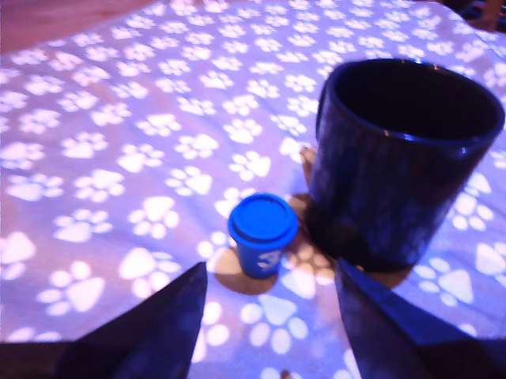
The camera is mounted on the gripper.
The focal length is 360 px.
Prompt: How wide is the capsule near (262, 234) from the gripper's point of view?
Response: 3.3 centimetres

Prompt: How far into the scene is the cup near (399, 166), counting from the camera?
Response: 15.7 centimetres

